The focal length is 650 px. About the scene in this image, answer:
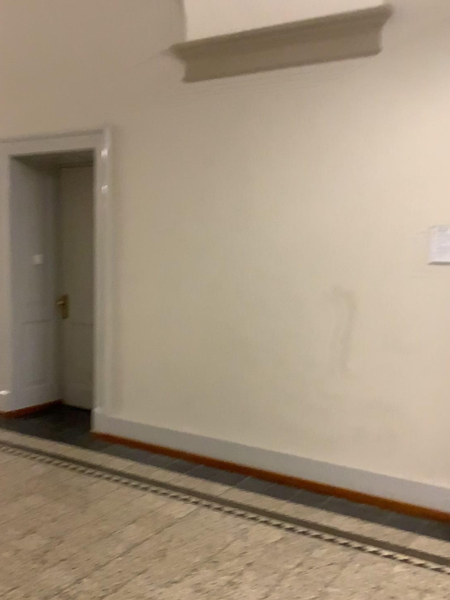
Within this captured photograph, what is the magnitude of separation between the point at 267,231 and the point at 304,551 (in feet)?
6.86

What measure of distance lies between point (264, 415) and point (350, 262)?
1240 mm

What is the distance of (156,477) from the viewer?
436 centimetres

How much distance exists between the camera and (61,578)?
3.00 meters

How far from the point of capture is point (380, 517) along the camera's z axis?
3808mm

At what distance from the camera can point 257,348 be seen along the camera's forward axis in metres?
4.56

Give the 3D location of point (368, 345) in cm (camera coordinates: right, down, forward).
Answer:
(90, 29, 414)

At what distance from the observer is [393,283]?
13.2 feet

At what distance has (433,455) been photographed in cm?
397

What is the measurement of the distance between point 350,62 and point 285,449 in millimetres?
2565

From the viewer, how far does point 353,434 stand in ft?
13.9

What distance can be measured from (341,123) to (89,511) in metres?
2.82

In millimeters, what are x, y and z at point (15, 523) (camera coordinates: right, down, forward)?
(-1169, 1247, 3570)

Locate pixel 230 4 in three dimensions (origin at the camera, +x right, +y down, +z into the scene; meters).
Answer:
(0.04, -2.03, 4.51)

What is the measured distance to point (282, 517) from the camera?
3.76m

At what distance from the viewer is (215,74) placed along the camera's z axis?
182 inches

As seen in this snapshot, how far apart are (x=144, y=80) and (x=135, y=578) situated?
354 centimetres

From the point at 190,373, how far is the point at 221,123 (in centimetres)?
183
